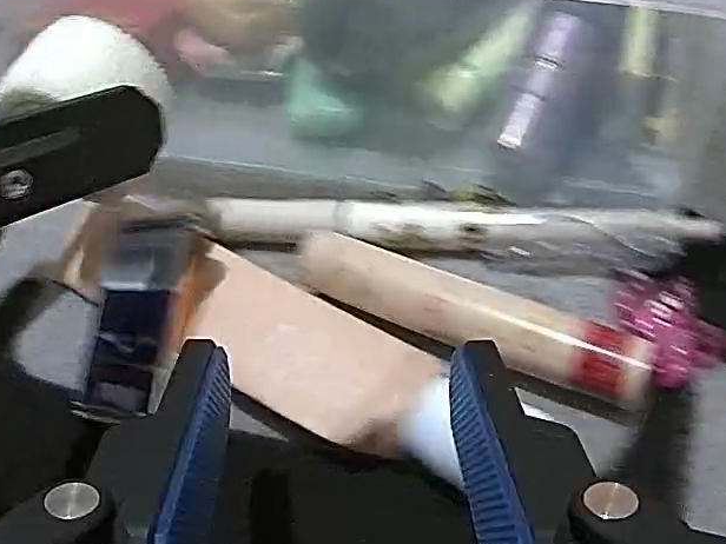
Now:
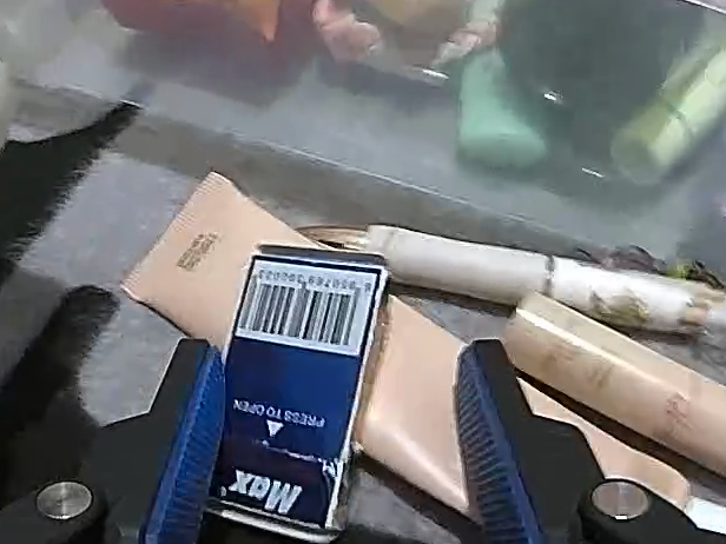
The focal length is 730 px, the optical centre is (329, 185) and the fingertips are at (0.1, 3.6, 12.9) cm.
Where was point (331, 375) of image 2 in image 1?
[153, 306]
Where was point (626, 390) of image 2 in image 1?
[389, 295]
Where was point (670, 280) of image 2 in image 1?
[452, 205]
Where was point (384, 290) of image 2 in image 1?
[202, 244]
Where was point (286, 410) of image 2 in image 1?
[137, 338]
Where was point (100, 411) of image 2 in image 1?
[36, 369]
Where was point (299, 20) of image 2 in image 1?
[167, 52]
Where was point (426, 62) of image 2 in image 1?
[261, 66]
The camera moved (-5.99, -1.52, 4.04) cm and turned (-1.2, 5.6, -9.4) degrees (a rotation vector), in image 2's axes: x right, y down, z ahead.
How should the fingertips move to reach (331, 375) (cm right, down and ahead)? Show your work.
Match in image 1: (153, 306)
Lens distortion: small
With the camera's turn undone = (153, 306) rotated by (1.2, -5.6, 9.4) degrees = (59, 257)
Shift in x = 59 - 331 = -272 px
Pixels from centre = 59 - 329 = -270 px
Depth = (focal length * move right - pixels from centre * move ahead) / shift = (730 * (-5.99) - (-270) * 4.04) / (-272) = (-4372.7 - (-1090.8)) / (-272) = -3281.9 / (-272) = 12.1 cm
Right of the camera = (x - centre x) * depth / focal length = (331 - 329) * 12.1 / 730 = 0.0 cm
Down from the camera = (y - centre y) * depth / focal length = (375 - 185) * 12.1 / 730 = 3.1 cm
Offset = (right, down, depth) - fingertips = (0.0, 3.1, 12.1) - (0.1, 3.6, 12.9) = (-0.1, -0.5, -0.8) cm
Between the fingers? yes
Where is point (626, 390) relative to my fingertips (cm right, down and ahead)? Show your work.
Match in image 1: (389, 295)
Lens distortion: too large to triangulate
Depth by eye: about 12.2 cm
Right of the camera: about 5.4 cm
Down from the camera: about 3.8 cm
Offset = (right, down, depth) - fingertips = (5.4, 3.8, 12.2) - (0.1, 3.6, 12.9) = (5.3, 0.2, -0.7) cm
Between the fingers? no
